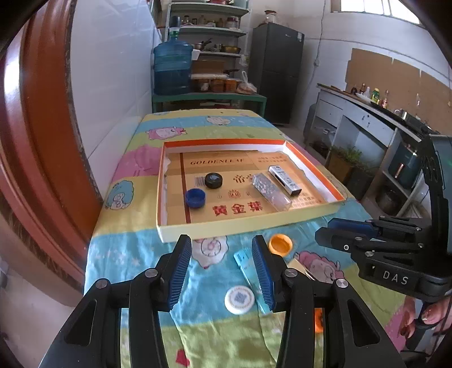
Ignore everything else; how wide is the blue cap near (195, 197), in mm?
31 millimetres
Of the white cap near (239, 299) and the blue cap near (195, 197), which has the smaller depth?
The white cap
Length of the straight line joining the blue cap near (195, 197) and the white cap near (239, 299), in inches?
6.2 inches
